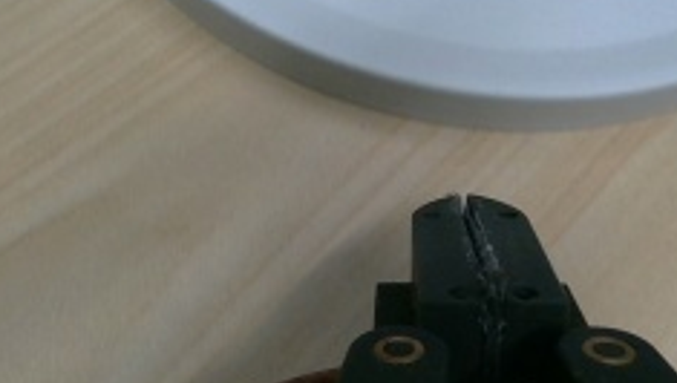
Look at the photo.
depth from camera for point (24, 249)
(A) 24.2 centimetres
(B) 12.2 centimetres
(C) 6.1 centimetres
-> (B)
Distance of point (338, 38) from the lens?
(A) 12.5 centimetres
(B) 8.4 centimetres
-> (A)
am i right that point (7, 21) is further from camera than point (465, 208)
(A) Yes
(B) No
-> (A)
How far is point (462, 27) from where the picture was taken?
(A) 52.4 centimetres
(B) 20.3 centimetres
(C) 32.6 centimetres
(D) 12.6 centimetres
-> (D)
